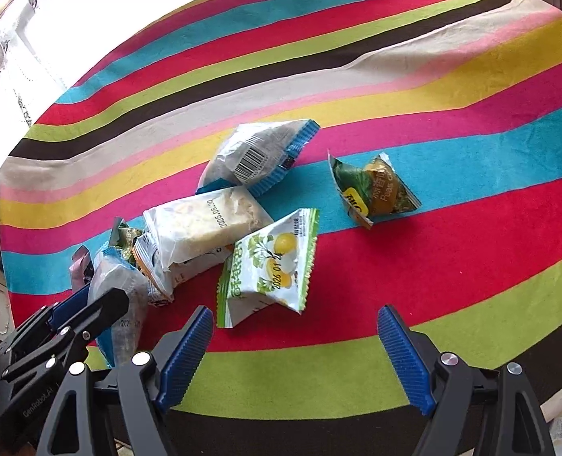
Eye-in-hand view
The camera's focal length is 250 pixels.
Operator: Please report the distance between the lens and pixel 125,376.
Robot: Approximately 5.7 centimeters.
Operator: From the viewpoint of this shot, is pixel 384,325 under 7 centimeters away? Return a boolean.
Robot: False
Operator: Estimate the camera's range to pixel 151,309.
Robot: I'd estimate 16.7 centimeters.
Operator: Depth to pixel 296,144, please.
Robot: Approximately 16.7 centimeters.
Operator: From this vantage point, how far off is pixel 162,241?
Robot: Close to 13.4 centimeters.
Operator: Give the depth of pixel 94,324 relative to the camera.
Robot: About 10.1 centimeters.
Operator: Give the depth of pixel 361,279 relative to the camera.
Robot: Around 13.6 centimeters.
